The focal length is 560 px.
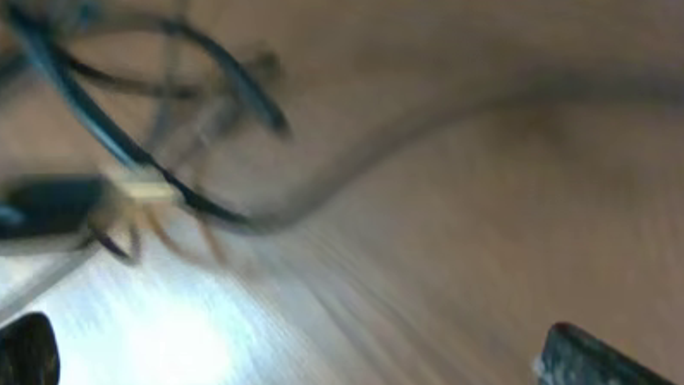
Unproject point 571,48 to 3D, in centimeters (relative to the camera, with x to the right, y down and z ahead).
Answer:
(10.0, -6.3, 24.7)

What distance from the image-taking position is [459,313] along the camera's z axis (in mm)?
249

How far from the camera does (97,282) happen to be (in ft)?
1.339

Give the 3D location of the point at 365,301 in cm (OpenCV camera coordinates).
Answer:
(1.1, 5.2, 27.5)

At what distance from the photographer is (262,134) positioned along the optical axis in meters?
0.344

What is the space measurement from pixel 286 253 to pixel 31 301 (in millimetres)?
277

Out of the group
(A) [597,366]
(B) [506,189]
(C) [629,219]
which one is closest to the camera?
(A) [597,366]

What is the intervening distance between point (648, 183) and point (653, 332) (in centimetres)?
5.4

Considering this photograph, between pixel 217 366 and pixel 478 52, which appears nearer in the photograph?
pixel 478 52

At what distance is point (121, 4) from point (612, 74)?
1.403ft

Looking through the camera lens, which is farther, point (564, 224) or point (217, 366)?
point (217, 366)

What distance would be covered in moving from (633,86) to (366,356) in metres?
0.164

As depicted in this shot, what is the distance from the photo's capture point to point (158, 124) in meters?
0.409

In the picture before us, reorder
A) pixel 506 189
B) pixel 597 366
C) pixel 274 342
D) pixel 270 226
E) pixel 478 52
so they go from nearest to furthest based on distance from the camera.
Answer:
pixel 597 366 → pixel 506 189 → pixel 478 52 → pixel 274 342 → pixel 270 226

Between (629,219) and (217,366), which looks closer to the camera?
(629,219)

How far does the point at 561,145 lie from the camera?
240 mm

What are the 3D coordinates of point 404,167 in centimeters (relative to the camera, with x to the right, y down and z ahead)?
(3.1, -1.3, 28.1)

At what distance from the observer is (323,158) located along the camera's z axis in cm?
31.1

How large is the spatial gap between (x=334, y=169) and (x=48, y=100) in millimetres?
373

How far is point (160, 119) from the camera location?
0.411m

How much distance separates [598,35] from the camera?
242mm

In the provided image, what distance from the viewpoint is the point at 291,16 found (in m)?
0.354

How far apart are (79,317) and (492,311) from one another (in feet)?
1.027
